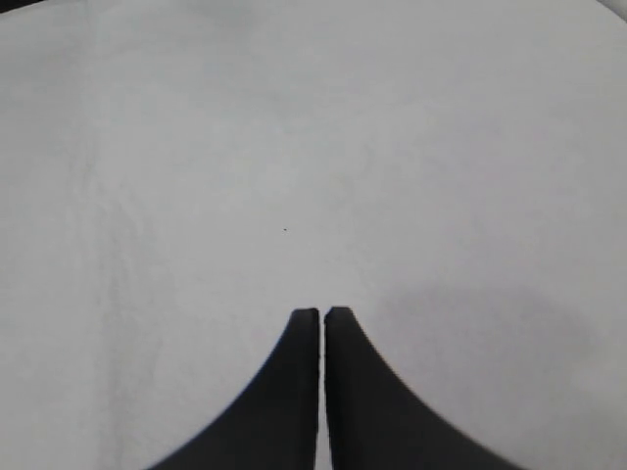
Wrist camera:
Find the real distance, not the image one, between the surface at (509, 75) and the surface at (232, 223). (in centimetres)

22.8 cm

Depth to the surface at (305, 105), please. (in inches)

13.7 in

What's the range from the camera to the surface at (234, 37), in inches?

16.5 in

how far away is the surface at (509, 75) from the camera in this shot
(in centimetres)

35.1 cm

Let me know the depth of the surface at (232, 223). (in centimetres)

27.7 cm

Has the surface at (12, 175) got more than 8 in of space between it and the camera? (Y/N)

Y

